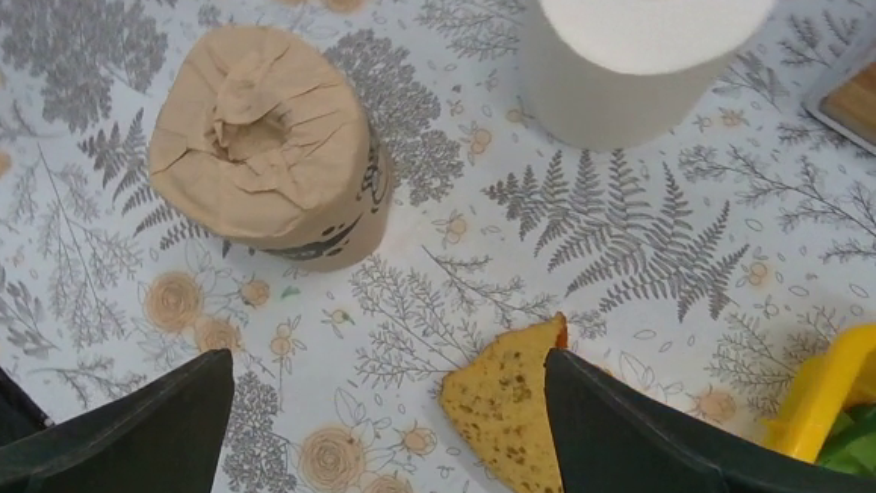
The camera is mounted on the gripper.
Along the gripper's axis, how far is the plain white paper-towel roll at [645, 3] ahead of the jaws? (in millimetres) 194 mm
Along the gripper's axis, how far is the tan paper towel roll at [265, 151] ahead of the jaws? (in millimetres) 139 mm
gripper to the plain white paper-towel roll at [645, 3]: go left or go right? right
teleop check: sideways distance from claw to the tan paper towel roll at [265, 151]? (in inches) 2.2 in to the left
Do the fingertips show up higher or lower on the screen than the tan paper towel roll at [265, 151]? lower
